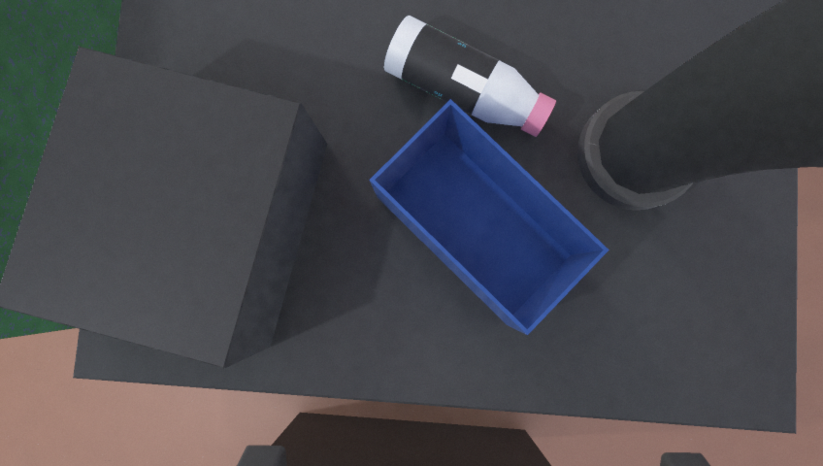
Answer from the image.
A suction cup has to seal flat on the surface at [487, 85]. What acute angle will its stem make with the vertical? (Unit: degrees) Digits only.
16

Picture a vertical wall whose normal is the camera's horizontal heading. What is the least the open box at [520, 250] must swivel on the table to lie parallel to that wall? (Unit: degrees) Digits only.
45

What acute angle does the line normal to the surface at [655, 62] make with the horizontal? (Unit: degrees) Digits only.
90

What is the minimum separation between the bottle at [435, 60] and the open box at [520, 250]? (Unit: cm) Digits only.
1.5

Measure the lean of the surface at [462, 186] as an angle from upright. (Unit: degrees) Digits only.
90

